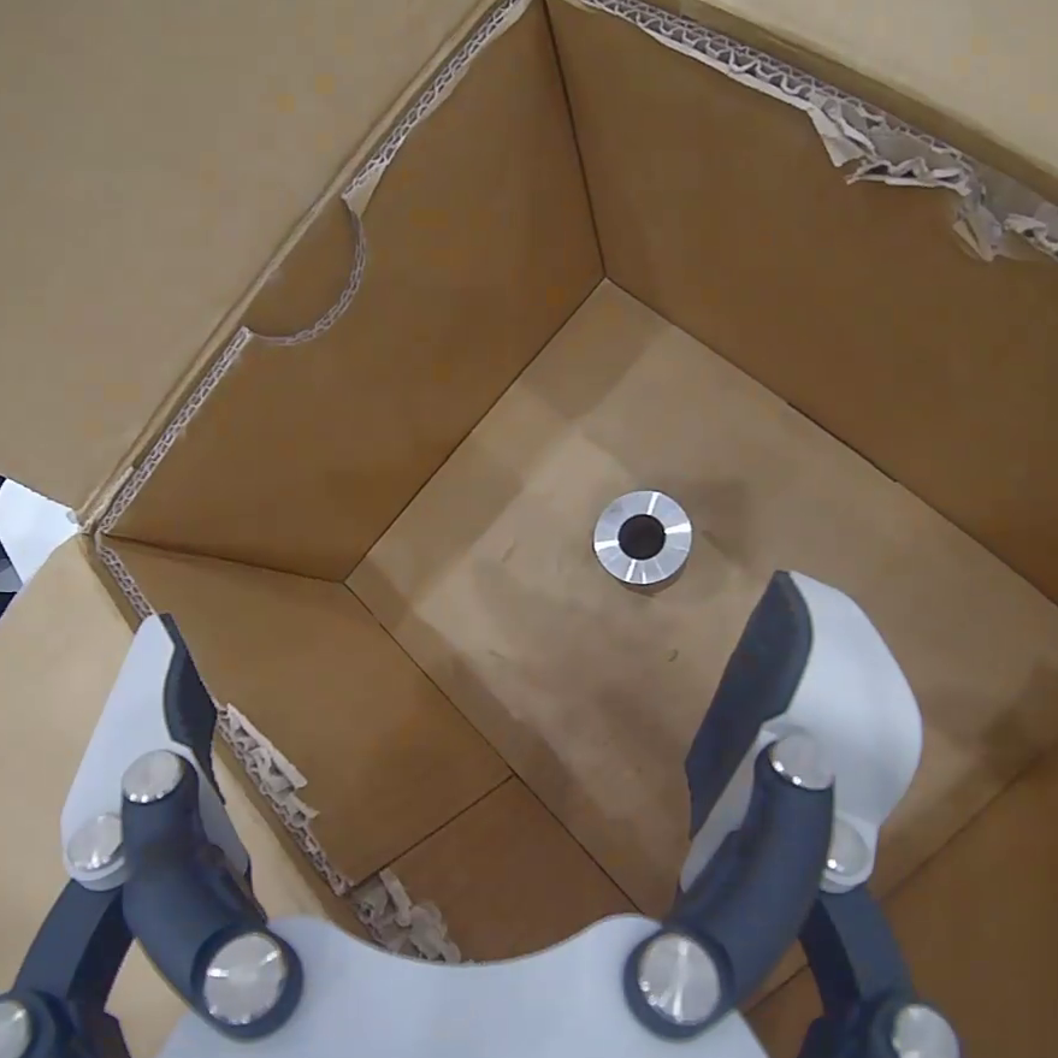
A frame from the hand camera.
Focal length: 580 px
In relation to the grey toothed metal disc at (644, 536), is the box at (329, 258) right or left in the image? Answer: left
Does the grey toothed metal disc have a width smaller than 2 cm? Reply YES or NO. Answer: NO
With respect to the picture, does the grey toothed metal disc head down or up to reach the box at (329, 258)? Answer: up
